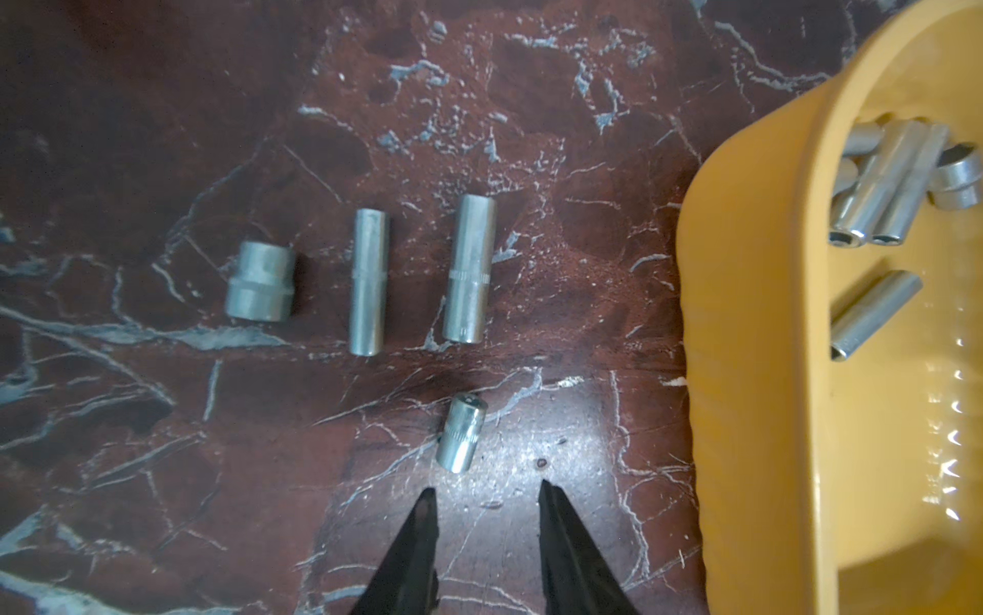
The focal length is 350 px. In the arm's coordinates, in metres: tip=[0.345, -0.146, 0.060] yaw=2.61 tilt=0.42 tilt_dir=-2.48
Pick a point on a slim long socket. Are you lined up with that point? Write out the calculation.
Slim long socket: at (370, 254)
Where the gripper would land: (477, 446)
Offset right in the picture ≈ -0.036 m
Offset up in the picture ≈ 0.065 m
Picture right, in the arm's axes = (cos(yaw), sin(yaw)) = (cos(2.61), sin(2.61)) = (-0.862, 0.507)
Picture up, in the arm's axes = (-sin(yaw), cos(yaw)) = (-0.507, -0.862)
Move = offset right × picture right + offset up × picture up = -0.036 × (-0.862, 0.507) + 0.065 × (-0.507, -0.862) = (-0.002, -0.074) m
Goal = tip + move = (0.345, -0.146) + (-0.002, -0.074) = (0.343, -0.220) m
Length of the move = √((-0.002)² + (-0.074)²) = 0.074 m
Lined up (within 0.02 m)? 0.074 ≥ 0.02, so no
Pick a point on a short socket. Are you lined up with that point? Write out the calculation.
Short socket: at (261, 285)
Where the gripper would land: (477, 446)
Offset right in the picture ≈ -0.068 m
Offset up in the picture ≈ 0.056 m
Picture right, in the arm's axes = (cos(yaw), sin(yaw)) = (cos(2.61), sin(2.61)) = (-0.862, 0.507)
Picture up, in the arm's axes = (-sin(yaw), cos(yaw)) = (-0.507, -0.862)
Move = offset right × picture right + offset up × picture up = -0.068 × (-0.862, 0.507) + 0.056 × (-0.507, -0.862) = (0.030, -0.083) m
Goal = tip + move = (0.345, -0.146) + (0.030, -0.083) = (0.375, -0.229) m
Length of the move = √(0.030² + (-0.083)²) = 0.088 m
Lined up (within 0.02 m)? 0.088 ≥ 0.02, so no
